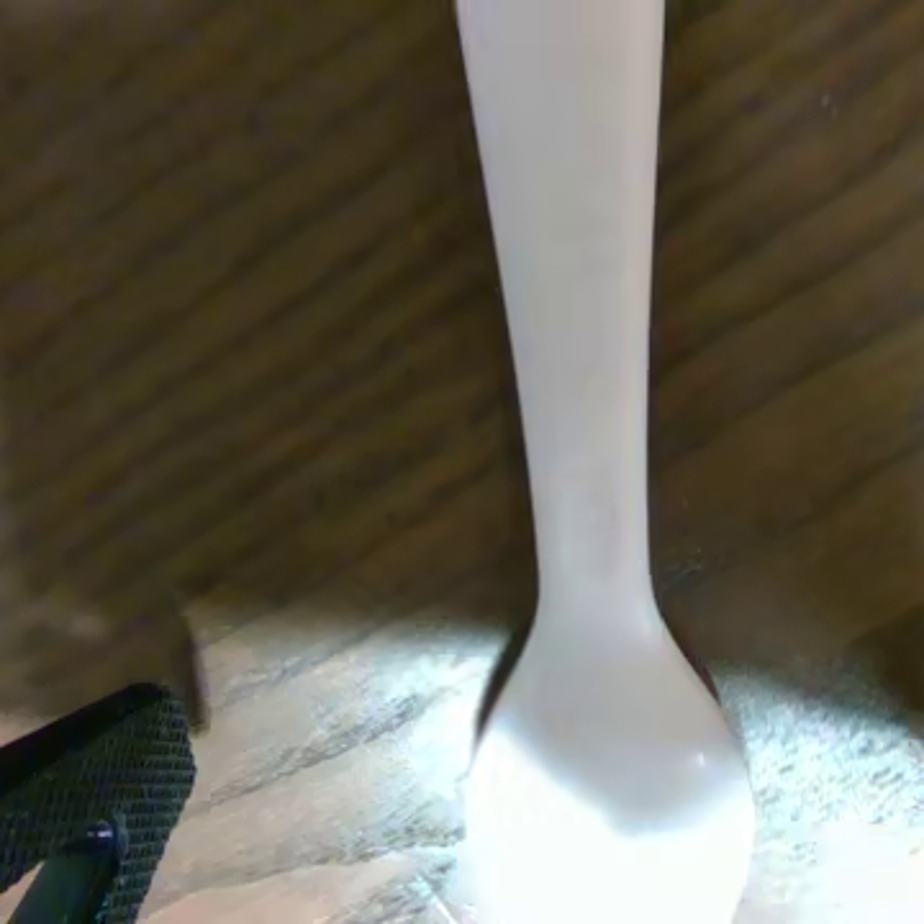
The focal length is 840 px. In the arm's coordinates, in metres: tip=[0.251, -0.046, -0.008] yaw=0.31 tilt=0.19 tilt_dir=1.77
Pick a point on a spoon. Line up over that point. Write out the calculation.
Spoon: pixel (612, 817)
Going straight down, the gripper lands at: (570, 732)
Offset right in the image ≈ 0.005 m
Offset up in the image ≈ -0.013 m
Image right, in the arm's axes = (cos(yaw), sin(yaw)) = (cos(0.31), sin(0.31)) = (0.952, 0.305)
Image up, in the arm's axes = (-sin(yaw), cos(yaw)) = (-0.305, 0.952)
Move = offset right · image right + offset up · image up = 0.005 · (0.952, 0.305) + (-0.013) · (-0.305, 0.952) = (0.009, -0.011) m
Goal = tip + move = (0.251, -0.046) + (0.009, -0.011) = (0.260, -0.057) m
Distance to move = √(0.009² + (-0.011)²) = 0.014 m
Lined up already (within 0.02 m)? 0.014 < 0.02, so yes
